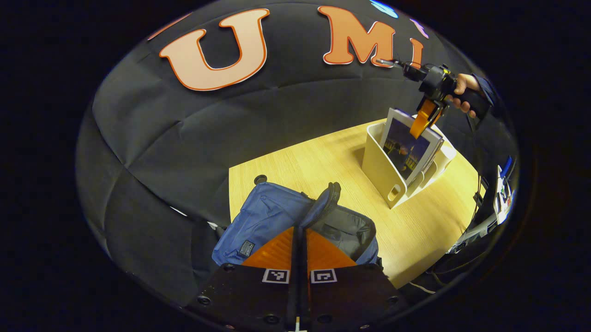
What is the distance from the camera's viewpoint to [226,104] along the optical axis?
42.2 centimetres

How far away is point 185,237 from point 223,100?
0.631 m

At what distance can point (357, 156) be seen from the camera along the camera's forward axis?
58.6cm

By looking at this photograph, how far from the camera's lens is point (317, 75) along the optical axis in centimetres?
40.6

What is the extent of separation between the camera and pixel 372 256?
266 mm

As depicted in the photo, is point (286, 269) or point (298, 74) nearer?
point (286, 269)

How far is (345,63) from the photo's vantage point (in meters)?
0.361

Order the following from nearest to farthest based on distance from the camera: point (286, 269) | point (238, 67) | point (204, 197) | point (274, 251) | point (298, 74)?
point (286, 269) < point (274, 251) < point (238, 67) < point (298, 74) < point (204, 197)

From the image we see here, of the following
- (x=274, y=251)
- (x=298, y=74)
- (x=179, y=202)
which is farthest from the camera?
(x=179, y=202)

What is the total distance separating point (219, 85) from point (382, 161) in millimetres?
565

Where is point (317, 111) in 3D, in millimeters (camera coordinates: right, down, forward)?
(99, -270, 560)

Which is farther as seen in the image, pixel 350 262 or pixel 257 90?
pixel 257 90

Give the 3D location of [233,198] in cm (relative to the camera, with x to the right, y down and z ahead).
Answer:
(-24.8, 13.4, 56.5)

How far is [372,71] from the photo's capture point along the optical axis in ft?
1.335

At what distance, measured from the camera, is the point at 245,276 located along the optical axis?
60 millimetres

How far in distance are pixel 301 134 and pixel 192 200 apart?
0.631 m

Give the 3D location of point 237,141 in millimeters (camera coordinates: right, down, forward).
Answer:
(-235, -134, 575)

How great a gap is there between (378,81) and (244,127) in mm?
619

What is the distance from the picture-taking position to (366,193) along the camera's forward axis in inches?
18.19

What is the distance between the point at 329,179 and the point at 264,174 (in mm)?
270

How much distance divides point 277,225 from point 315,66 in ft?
1.819

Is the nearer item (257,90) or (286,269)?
(286,269)

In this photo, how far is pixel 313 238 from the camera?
0.119 m
